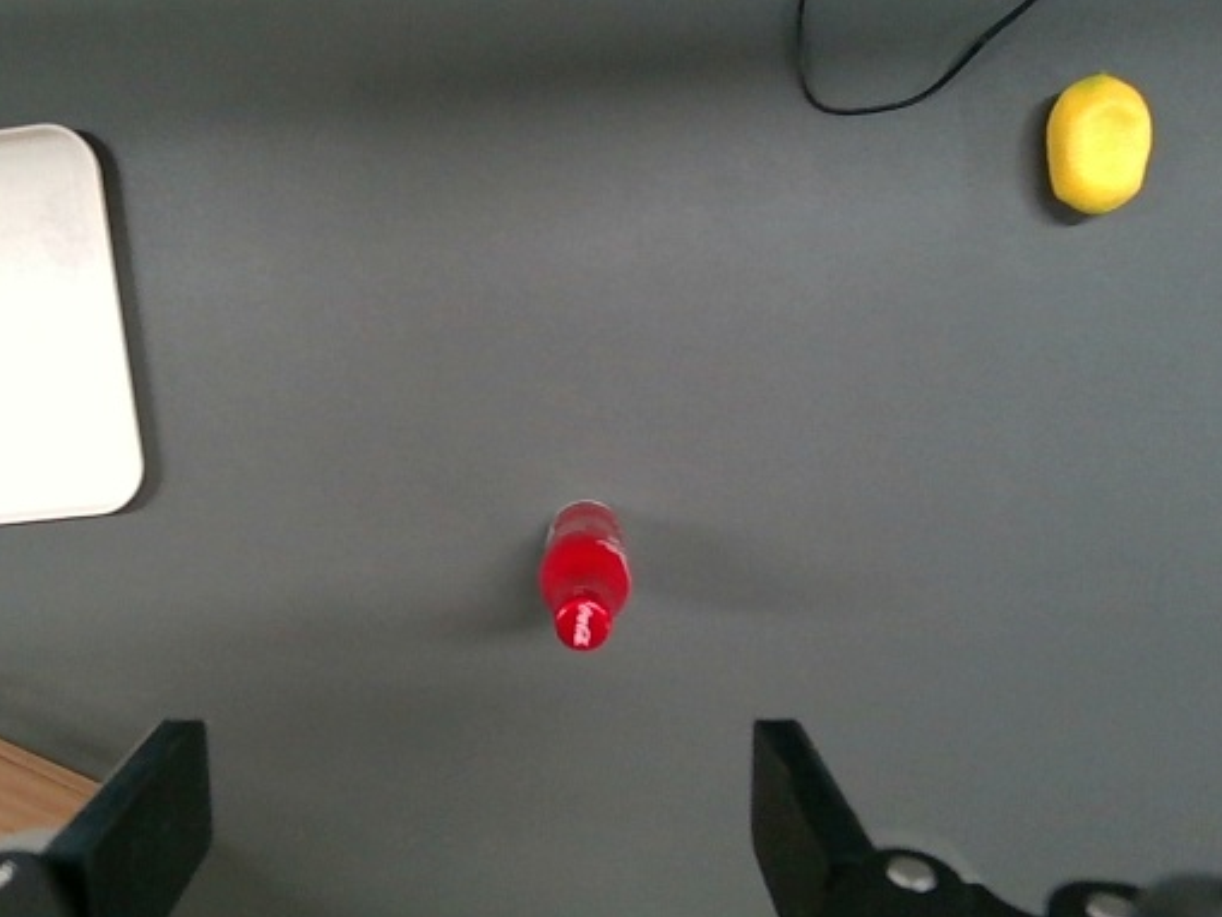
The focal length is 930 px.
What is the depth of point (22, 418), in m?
0.648
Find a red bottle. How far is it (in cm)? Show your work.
Pixel: (584, 579)
Edges: (538, 576), (630, 576)
Size in pixels = 630 - 538 = 92 px
True size ≈ 5.0 cm
Distance from the camera = focal length × true size / size in pixels = 930 × 5.0 / 92 = 50.5 cm
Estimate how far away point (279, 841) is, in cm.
67.1
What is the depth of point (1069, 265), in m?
0.595
